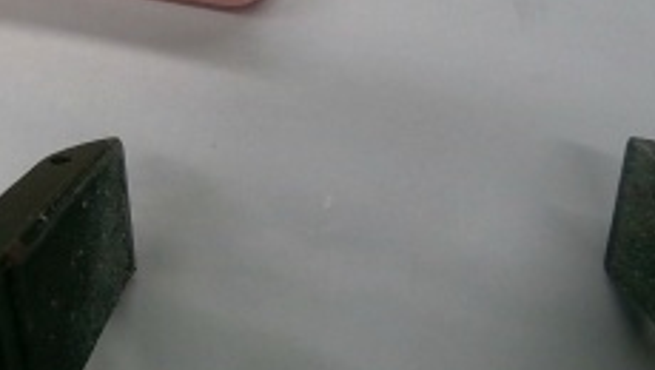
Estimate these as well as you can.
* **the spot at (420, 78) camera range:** 12 cm
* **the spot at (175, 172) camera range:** 11 cm
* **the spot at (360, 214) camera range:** 11 cm
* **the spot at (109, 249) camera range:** 8 cm
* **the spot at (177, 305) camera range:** 10 cm
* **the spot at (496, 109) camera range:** 12 cm
